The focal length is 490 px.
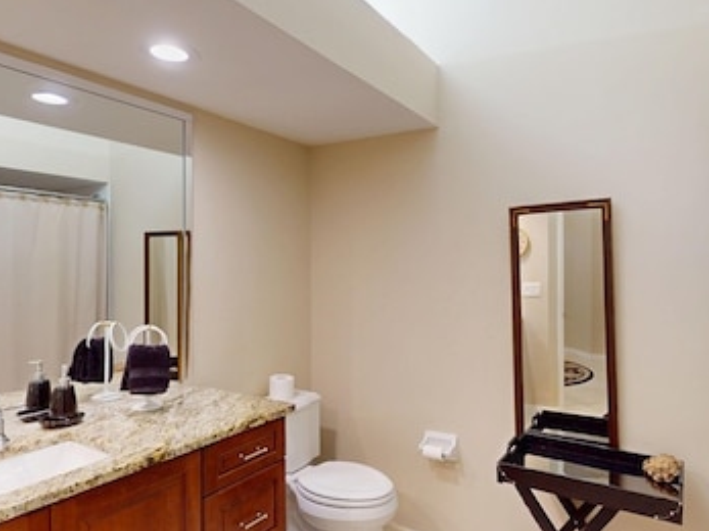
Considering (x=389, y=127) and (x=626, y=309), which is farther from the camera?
(x=389, y=127)

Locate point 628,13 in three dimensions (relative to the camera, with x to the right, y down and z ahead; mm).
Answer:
(1176, -1077, 2042)

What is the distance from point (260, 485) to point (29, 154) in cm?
151

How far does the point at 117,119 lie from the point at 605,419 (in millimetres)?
2423

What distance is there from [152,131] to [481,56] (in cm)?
157

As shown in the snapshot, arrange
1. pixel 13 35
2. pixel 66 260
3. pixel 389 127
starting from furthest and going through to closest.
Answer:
1. pixel 389 127
2. pixel 66 260
3. pixel 13 35

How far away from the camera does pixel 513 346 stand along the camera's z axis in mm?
2296

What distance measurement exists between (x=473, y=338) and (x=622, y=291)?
2.36 ft

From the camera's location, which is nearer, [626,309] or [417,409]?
[626,309]

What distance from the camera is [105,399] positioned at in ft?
6.80

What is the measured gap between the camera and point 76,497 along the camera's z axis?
53.1 inches

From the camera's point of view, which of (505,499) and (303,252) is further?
(303,252)

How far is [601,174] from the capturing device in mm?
2081

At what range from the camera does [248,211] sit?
2.61 m

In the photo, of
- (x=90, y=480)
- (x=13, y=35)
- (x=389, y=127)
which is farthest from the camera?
(x=389, y=127)

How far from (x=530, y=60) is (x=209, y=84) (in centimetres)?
144

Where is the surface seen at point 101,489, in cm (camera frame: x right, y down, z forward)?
(-69, 62, 141)

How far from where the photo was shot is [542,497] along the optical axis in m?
2.24

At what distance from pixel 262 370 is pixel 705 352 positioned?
6.77 feet

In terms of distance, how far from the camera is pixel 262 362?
269cm

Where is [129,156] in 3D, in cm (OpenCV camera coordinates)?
(-94, -46, 216)

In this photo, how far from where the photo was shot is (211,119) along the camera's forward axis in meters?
2.41

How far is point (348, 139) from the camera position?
277cm
